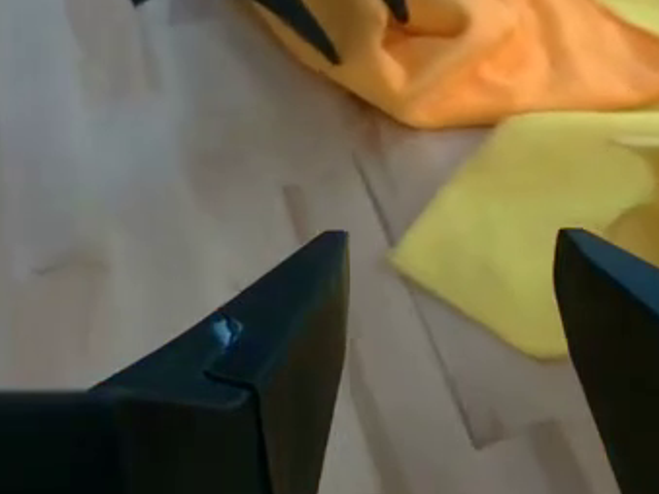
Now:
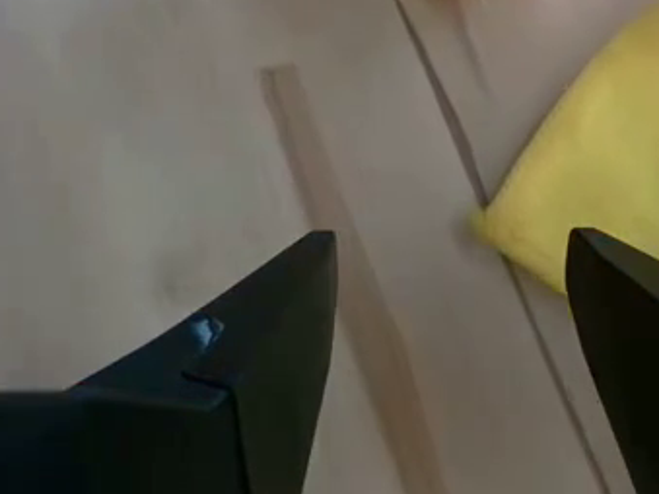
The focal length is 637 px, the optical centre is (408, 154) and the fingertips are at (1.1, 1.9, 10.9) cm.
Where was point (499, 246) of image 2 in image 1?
[400, 269]
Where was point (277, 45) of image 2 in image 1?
[289, 175]
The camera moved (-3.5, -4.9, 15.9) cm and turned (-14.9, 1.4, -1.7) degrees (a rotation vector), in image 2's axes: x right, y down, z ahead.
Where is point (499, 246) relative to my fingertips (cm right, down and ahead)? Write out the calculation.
In image 1: (400, 269)
Lens distortion: small
Corrected for the turn = (400, 269) rotated by (14.9, -1.4, 1.7) degrees = (384, 102)
Disparity in y = 102 - 246 = -144 px
Pixels from centre = 102 - 154 = -52 px
Depth = (focal length * move down - pixels from centre * move ahead) / disparity = (637 * (-4.9) - (-52) * 15.9) / (-144) = (-3121.3 - (-826.8)) / (-144) = -2294.5 / (-144) = 15.9 cm
Right of the camera = (x - centre x) * depth / focal length = (499 - 408) * 15.9 / 637 = 2.3 cm
Down from the camera = (y - centre y) * depth / focal length = (246 - 154) * 15.9 / 637 = 2.3 cm
From the fingertips = (right, down, depth) - fingertips = (2.3, 2.3, 15.9) - (1.1, 1.9, 10.9) = (1.2, 0.4, 5.0) cm
Is that point where the fingertips would close? no
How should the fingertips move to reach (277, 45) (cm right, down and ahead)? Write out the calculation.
In image 1: (289, 175)
Lens distortion: small
Corrected for the turn = (289, 175) rotated by (14.9, -1.4, 1.7) degrees = (271, 3)
Disparity in y = 3 - 45 = -42 px
Pixels from centre = 3 - 154 = -151 px
Depth = (focal length * move down - pixels from centre * move ahead) / disparity = (637 * (-4.9) - (-151) * 15.9) / (-42) = (-3121.3 - (-2400.9)) / (-42) = -720.4 / (-42) = 17.2 cm
Right of the camera = (x - centre x) * depth / focal length = (277 - 408) * 17.2 / 637 = -3.5 cm
Down from the camera = (y - centre y) * depth / focal length = (45 - 154) * 17.2 / 637 = -2.9 cm
From the fingertips = (right, down, depth) - fingertips = (-3.5, -2.9, 17.2) - (1.1, 1.9, 10.9) = (-4.6, -4.8, 6.3) cm
Is that point where the fingertips would close? no
